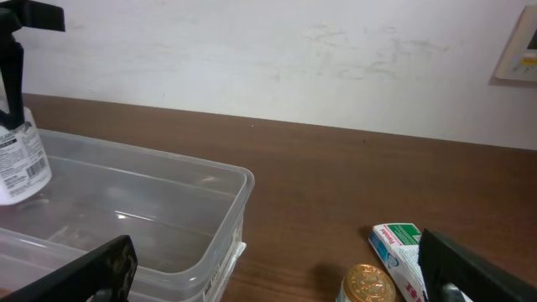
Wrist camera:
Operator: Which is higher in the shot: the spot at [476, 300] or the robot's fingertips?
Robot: In the shot, the robot's fingertips appear higher than the spot at [476, 300].
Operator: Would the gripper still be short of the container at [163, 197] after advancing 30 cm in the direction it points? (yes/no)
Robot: no
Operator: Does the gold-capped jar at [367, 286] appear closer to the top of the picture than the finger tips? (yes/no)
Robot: No.
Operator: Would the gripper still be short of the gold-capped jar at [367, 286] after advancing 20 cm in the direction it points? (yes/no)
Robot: no
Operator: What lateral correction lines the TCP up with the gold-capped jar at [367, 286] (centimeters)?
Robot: Centering the tool tip on the gold-capped jar at [367, 286] calls for a sideways translation of 8.2 cm to the right.
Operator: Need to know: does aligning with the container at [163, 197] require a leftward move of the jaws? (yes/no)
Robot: yes
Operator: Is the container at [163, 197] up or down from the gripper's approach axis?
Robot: For pointing at the container at [163, 197], the required vertical shift in the tool frame is down.
